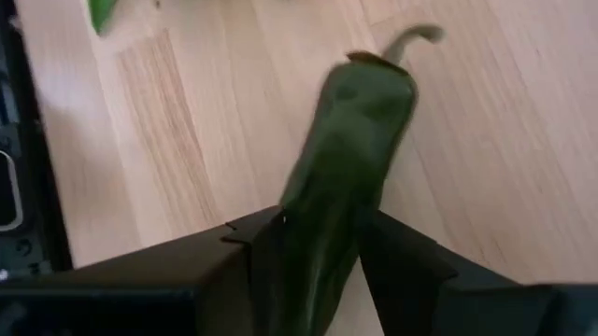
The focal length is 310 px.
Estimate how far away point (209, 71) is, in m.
0.140
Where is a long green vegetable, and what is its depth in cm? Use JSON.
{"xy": [368, 98], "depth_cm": 10.5}
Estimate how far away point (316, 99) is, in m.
0.128
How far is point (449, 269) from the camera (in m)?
0.066
